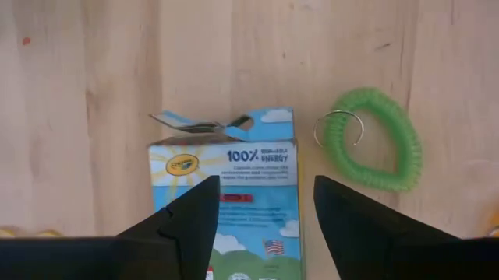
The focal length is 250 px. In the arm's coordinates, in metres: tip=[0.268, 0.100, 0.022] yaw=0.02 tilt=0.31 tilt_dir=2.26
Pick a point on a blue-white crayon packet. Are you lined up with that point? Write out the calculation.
Blue-white crayon packet: pixel (226, 202)
Going straight down, the gripper lands at: (271, 184)
Gap right in the image ≈ -0.019 m
Gap up in the image ≈ -0.009 m
Image right, in the arm's axes = (cos(yaw), sin(yaw)) = (cos(0.02), sin(0.02)) = (1.000, 0.020)
Image up, in the arm's axes = (-sin(yaw), cos(yaw)) = (-0.020, 1.000)
Move = gap right × image right + gap up × image up = -0.019 × (1.000, 0.020) + (-0.009) × (-0.020, 1.000) = (-0.019, -0.009) m
Goal = tip + move = (0.268, 0.100) + (-0.019, -0.009) = (0.249, 0.091) m
Distance to move = √((-0.019)² + (-0.009)²) = 0.021 m
Lined up (within 0.02 m)? 0.021 ≥ 0.02, so no
